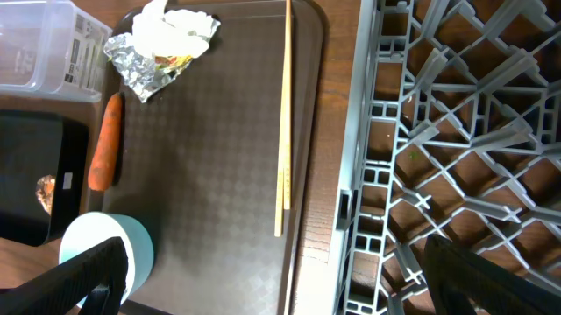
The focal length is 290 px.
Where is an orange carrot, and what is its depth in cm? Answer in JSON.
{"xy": [103, 161], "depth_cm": 37.4}
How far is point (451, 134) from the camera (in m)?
0.271
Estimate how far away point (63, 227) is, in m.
0.395
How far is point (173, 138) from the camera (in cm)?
37.1
